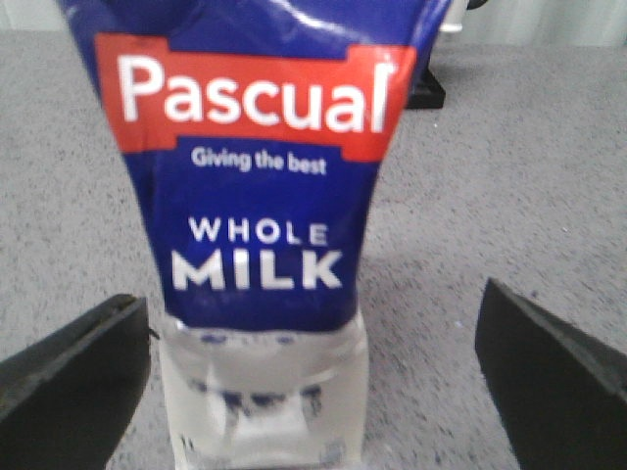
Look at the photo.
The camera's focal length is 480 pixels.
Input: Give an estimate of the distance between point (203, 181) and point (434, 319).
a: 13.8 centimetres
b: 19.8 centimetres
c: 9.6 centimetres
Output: b
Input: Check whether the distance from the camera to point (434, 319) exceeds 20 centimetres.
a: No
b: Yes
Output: b
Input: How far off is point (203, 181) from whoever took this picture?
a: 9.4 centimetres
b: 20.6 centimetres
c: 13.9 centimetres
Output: a
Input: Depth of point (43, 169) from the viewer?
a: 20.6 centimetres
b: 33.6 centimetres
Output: b
